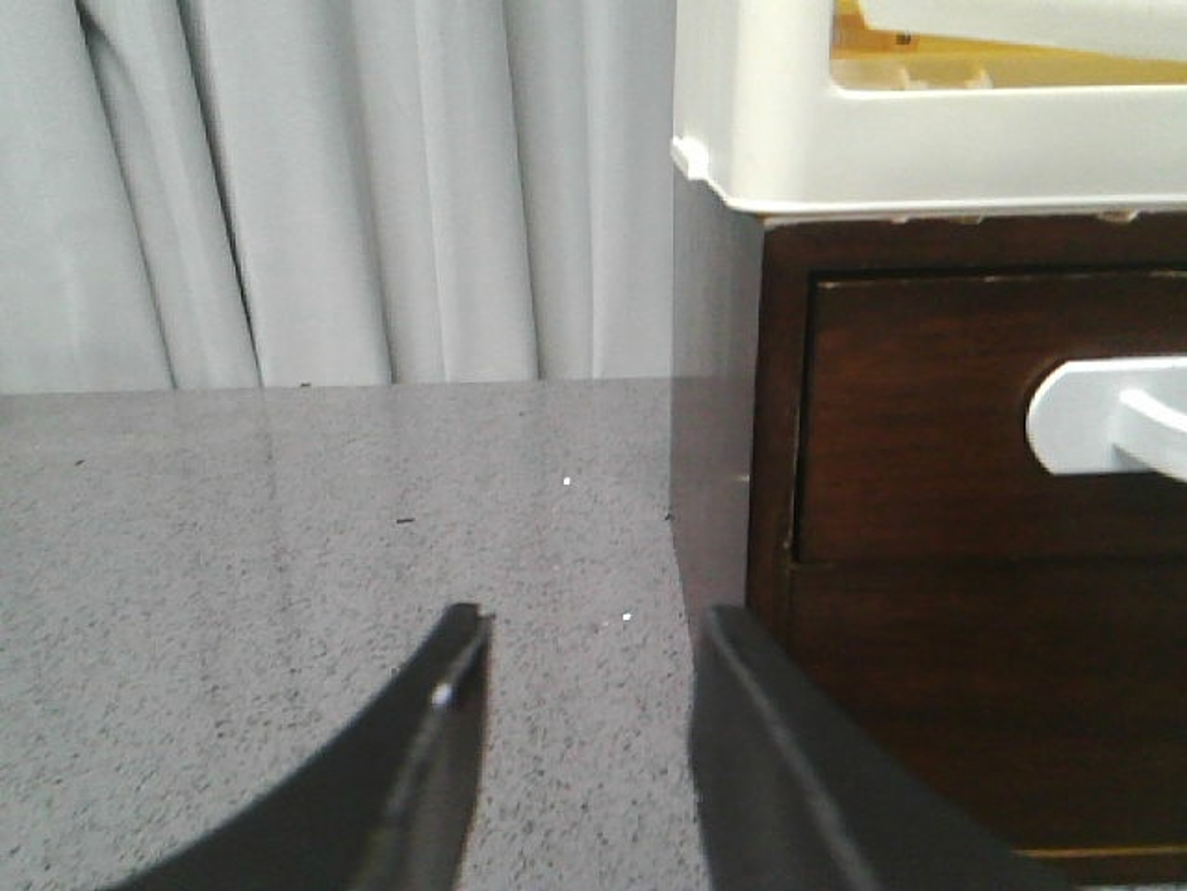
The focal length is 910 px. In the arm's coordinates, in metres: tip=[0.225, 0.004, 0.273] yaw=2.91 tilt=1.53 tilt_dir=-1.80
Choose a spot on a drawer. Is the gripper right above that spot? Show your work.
Drawer: pixel (920, 468)
Going straight down, the gripper lands: below the image
Gap right in the image ≈ 0.086 m
Gap up in the image ≈ 0.120 m
Image right, in the arm's axes = (cos(yaw), sin(yaw)) = (cos(2.91), sin(2.91)) = (-0.973, 0.230)
Image up, in the arm's axes = (-sin(yaw), cos(yaw)) = (-0.230, -0.973)
Move = gap right * image right + gap up * image up = 0.086 * (-0.973, 0.230) + 0.120 * (-0.230, -0.973) = (-0.111, -0.097) m
New position = tip + move = (0.225, 0.004) + (-0.111, -0.097) = (0.114, -0.093) m
Length of the move = sqrt((-0.111)^2 + (-0.097)^2) = 0.147 m
Lined up (within 0.02 m)? 0.147 >= 0.02, so no
